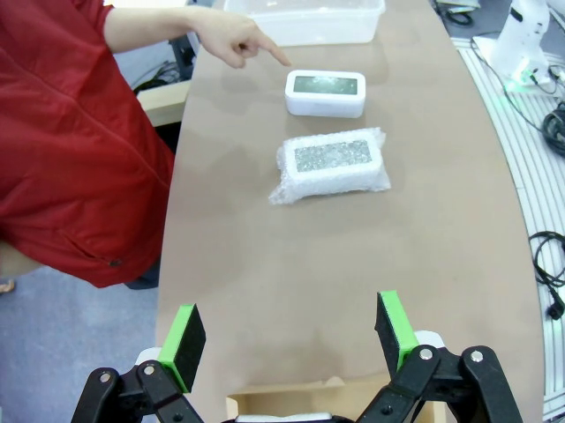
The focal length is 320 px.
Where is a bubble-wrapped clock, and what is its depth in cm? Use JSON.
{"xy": [335, 162], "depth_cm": 44.8}
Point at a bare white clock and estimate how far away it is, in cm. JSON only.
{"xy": [326, 92], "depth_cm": 51.0}
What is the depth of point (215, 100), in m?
0.589
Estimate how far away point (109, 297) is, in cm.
144.9
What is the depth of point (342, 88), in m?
0.510
